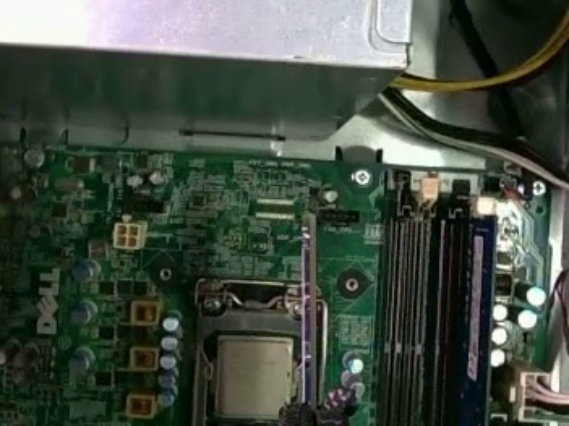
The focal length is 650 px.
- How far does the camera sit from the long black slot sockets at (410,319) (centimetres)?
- About 26.1 centimeters
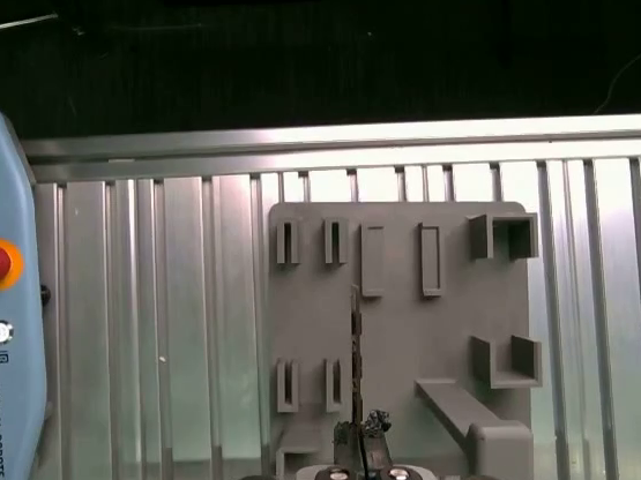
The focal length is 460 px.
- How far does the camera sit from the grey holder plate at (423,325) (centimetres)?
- About 36.0 centimeters
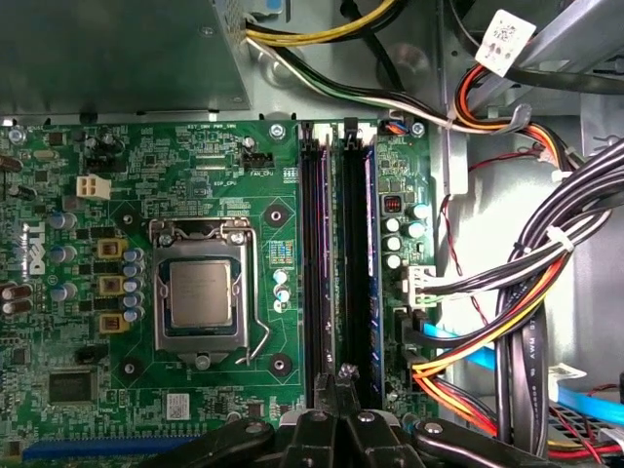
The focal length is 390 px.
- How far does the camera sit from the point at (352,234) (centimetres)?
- About 19.2 centimeters
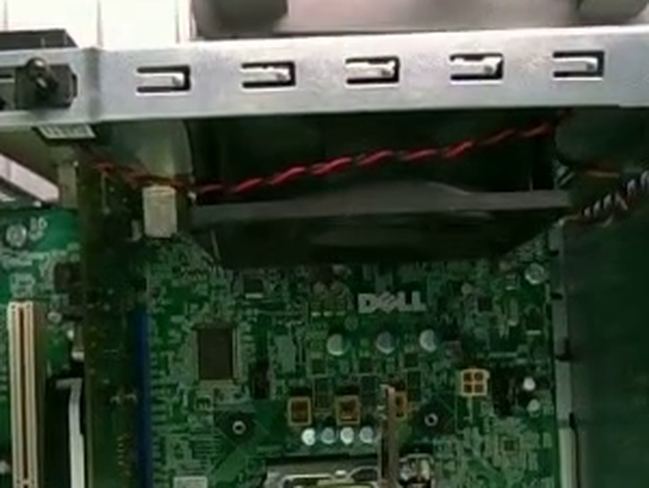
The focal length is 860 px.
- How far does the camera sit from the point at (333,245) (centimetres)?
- About 25.5 centimeters
